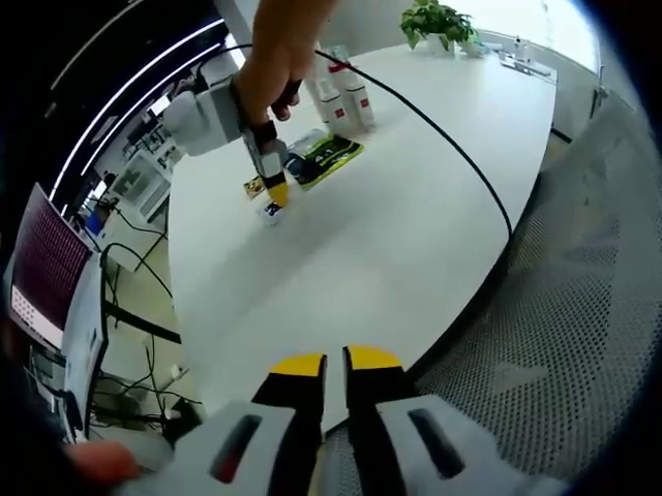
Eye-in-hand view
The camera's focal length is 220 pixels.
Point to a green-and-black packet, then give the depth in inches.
(325, 157), 13.1 inches
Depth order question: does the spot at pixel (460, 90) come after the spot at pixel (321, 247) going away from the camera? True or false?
True
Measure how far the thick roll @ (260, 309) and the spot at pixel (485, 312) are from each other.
Can't see any thick roll
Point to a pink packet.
No pink packet visible
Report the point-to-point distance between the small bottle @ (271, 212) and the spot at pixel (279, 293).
5.2 inches
